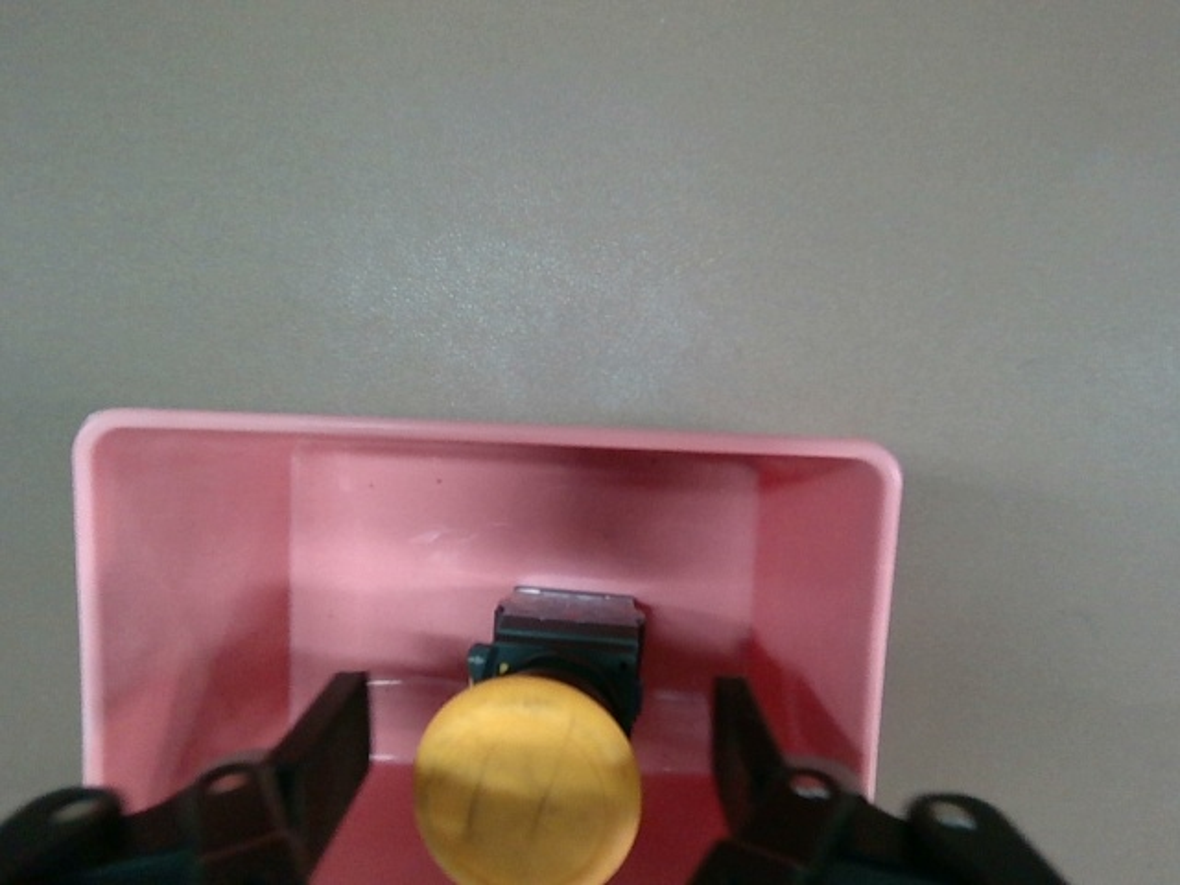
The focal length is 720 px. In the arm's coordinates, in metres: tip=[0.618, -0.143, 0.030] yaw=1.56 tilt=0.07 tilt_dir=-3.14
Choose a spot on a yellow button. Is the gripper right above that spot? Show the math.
Yellow button: pixel (530, 786)
Spot straight below the gripper: (547, 705)
Gap right in the picture: about 0.000 m
Gap up in the picture: about 0.007 m (as if seen from straight overhead; perspective puts the point's pixel below the landing spot)
Picture right, in the arm's axes = (cos(yaw), sin(yaw)) = (cos(1.56), sin(1.56)) = (0.011, 1.000)
Picture up, in the arm's axes = (-sin(yaw), cos(yaw)) = (-1.000, 0.011)
Move = gap right * picture right + gap up * picture up = 0.000 * (0.011, 1.000) + 0.007 * (-1.000, 0.011) = (-0.007, 0.000) m
Goal = tip + move = (0.618, -0.143) + (-0.007, 0.000) = (0.611, -0.143) m
Distance to move = sqrt((-0.007)^2 + 0.000^2) = 0.007 m
Lined up (within 0.02 m)? 0.007 < 0.02, so yes
